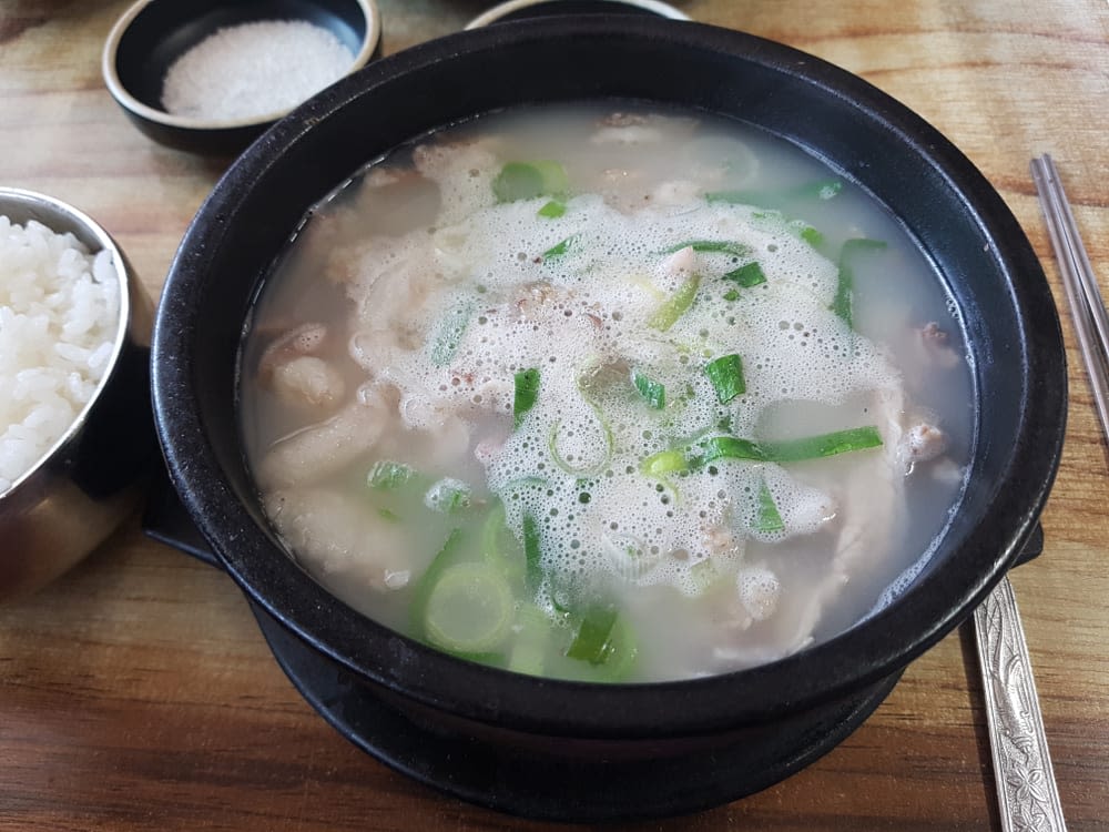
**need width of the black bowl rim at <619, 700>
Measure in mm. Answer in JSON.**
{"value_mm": 155}

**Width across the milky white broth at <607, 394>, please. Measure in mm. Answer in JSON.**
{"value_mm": 160}

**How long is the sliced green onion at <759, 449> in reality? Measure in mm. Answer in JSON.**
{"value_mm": 52}

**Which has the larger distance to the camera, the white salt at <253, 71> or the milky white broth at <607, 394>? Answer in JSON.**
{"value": "white salt"}

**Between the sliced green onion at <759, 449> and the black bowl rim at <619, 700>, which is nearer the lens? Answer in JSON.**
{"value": "black bowl rim"}

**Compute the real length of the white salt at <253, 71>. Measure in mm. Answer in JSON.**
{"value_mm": 58}

